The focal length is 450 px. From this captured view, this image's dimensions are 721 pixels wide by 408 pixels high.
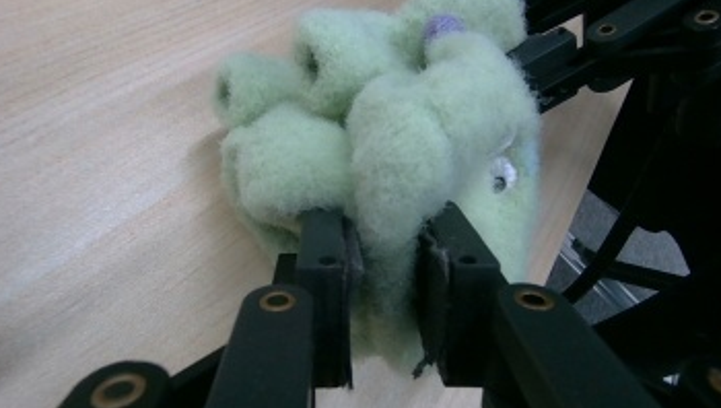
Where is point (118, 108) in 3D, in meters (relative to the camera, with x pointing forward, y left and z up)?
(0.119, 0.066, 0.026)

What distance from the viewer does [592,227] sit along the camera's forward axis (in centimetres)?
144.5

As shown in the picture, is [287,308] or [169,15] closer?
[287,308]

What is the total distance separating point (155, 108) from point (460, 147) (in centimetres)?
8.8

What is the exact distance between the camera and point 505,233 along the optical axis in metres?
0.097

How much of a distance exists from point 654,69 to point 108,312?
0.154 metres

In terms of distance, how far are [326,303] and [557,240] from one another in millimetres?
144

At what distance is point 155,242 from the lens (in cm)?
10.9

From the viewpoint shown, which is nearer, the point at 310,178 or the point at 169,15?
the point at 310,178

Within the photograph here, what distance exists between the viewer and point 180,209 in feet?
0.380

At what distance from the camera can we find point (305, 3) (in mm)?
174

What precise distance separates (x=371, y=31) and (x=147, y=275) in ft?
0.255

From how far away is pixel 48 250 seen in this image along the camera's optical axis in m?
0.097

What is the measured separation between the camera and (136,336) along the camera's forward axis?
3.89 inches

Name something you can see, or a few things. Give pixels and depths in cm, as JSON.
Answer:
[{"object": "green fuzzy sock", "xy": [390, 147], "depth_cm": 7.9}]

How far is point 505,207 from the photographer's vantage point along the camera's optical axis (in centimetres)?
9.6

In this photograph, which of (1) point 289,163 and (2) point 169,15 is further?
(2) point 169,15

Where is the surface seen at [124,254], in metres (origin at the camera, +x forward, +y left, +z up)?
(0.104, 0.056, -0.012)
